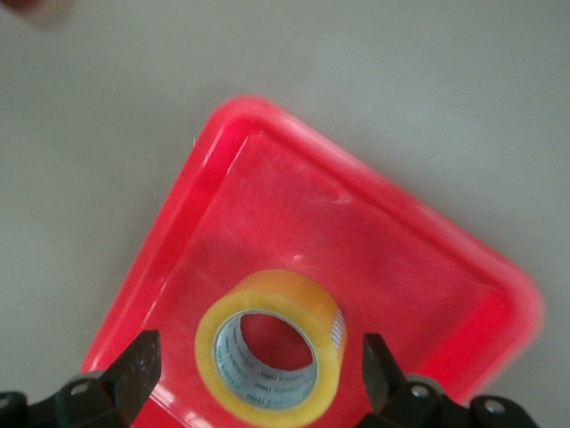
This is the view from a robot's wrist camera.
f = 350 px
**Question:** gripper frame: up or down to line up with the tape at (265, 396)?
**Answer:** down

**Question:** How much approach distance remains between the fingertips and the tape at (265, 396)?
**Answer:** 0.098 meters

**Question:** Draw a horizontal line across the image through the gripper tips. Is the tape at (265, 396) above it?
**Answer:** no

